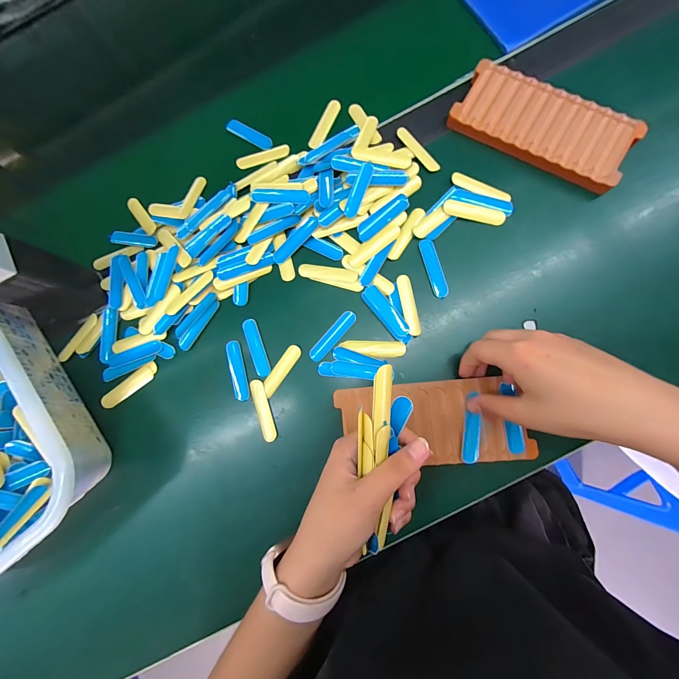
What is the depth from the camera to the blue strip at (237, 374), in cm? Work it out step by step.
Edge pixels: (231, 341), (244, 401)
Physical span across the view ≈ 6.4 cm
Apparent span = sqrt((244 - 231)^2 + (401 - 341)^2) = 61 px
Focal length ≈ 310 px
Depth = focal length * physical span / apparent span = 310 * 6.4 / 61 = 32.5 cm
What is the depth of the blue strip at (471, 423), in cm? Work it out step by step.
Edge pixels: (475, 392), (469, 464)
Physical span across the view ≈ 6.6 cm
Apparent span = sqrt((475 - 469)^2 + (464 - 392)^2) = 72 px
Depth = focal length * physical span / apparent span = 310 * 6.6 / 72 = 28.4 cm
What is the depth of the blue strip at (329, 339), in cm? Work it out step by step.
Edge pixels: (354, 313), (312, 360)
Physical span across the view ≈ 6.5 cm
Apparent span = sqrt((354 - 312)^2 + (360 - 313)^2) = 63 px
Depth = focal length * physical span / apparent span = 310 * 6.5 / 63 = 32.0 cm
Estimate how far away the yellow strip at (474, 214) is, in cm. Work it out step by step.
Edge pixels: (442, 205), (505, 219)
Physical span across the view ≈ 6.6 cm
Apparent span = sqrt((505 - 442)^2 + (219 - 205)^2) = 65 px
Depth = focal length * physical span / apparent span = 310 * 6.6 / 65 = 31.5 cm
